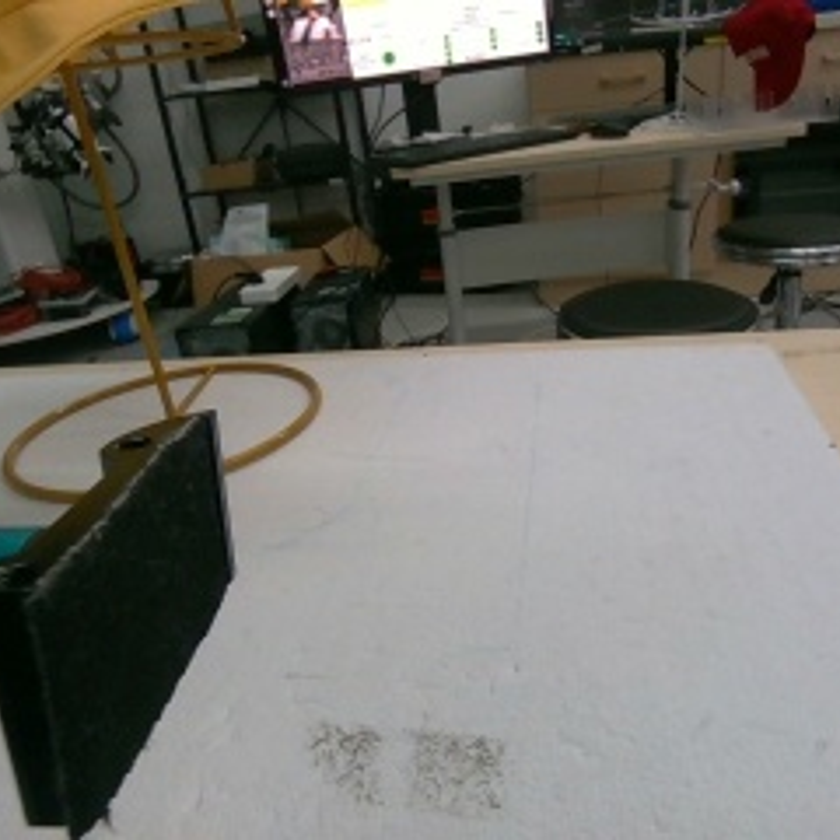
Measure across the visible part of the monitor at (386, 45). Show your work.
Physical span: about 59.2 cm
Endpoints: (274, 45), (547, 45)
Span in pixels = 547 - 274 = 273 px
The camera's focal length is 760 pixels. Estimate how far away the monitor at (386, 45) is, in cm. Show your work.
Distance = focal length * physical span / span in pixels = 760 * 59.2 / 273 = 164.8 cm
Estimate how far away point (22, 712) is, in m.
0.06
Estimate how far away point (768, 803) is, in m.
0.17
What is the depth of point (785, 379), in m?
0.38
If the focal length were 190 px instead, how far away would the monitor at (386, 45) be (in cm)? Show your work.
Distance = focal length * physical span / span in pixels = 190 * 59.2 / 273 = 41.2 cm
